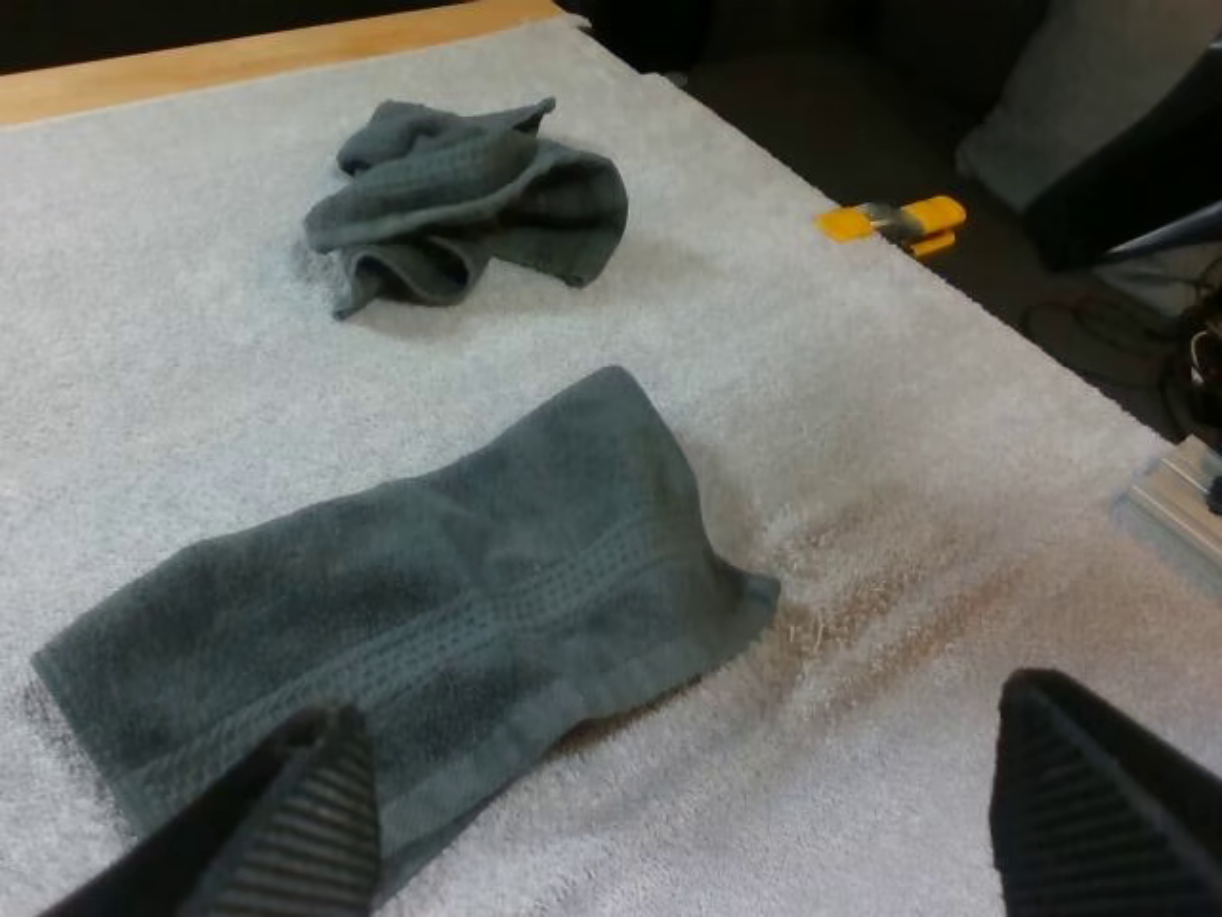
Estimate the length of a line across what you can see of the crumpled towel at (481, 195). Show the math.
Real size: about 17.1 cm
Endpoints: (305, 215), (620, 181)
Apparent size = sqrt((620 - 305)^2 + (215 - 181)^2) = 317 px
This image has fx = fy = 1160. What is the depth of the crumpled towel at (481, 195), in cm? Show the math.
Depth = focal length * real size / apparent size = 1160 * 17.1 / 317 = 62.6 cm
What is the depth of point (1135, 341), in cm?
117.1
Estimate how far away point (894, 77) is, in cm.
139.0
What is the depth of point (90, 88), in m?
0.65
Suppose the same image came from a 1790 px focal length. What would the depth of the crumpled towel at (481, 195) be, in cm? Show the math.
Depth = focal length * real size / apparent size = 1790 * 17.1 / 317 = 96.6 cm
